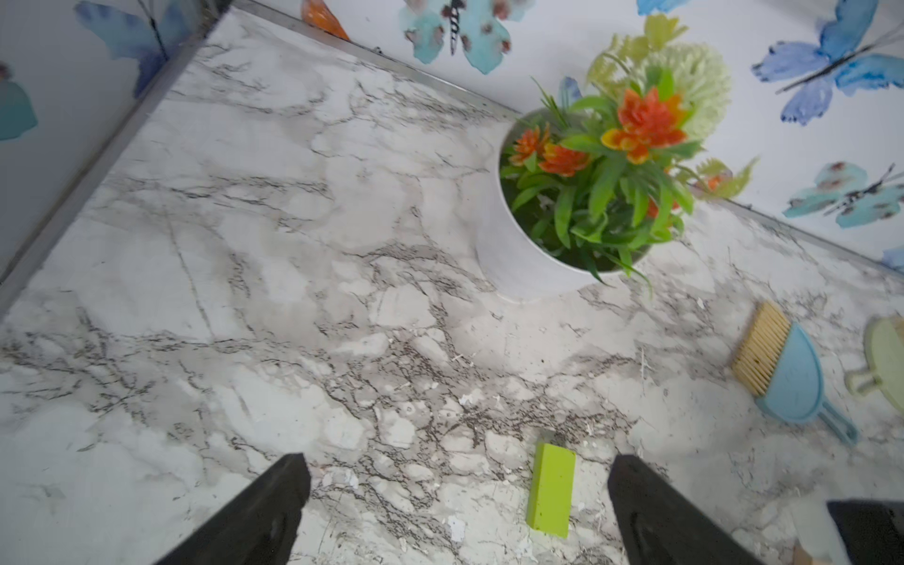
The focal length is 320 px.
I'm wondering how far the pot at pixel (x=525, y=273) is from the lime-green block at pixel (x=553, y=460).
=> That's roughly 15.2 centimetres.
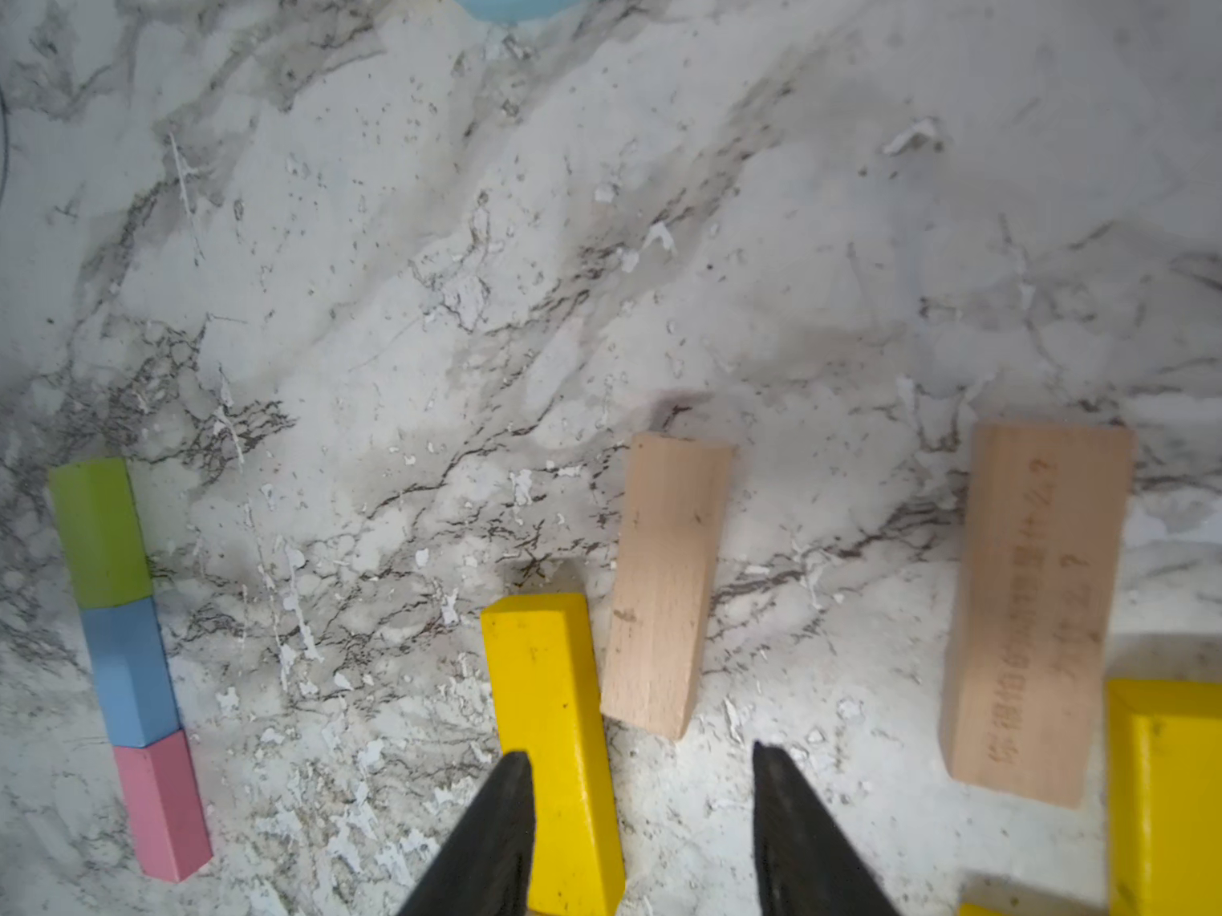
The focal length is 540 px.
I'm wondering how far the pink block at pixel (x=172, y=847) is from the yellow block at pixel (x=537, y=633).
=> That's roughly 22.8 centimetres.
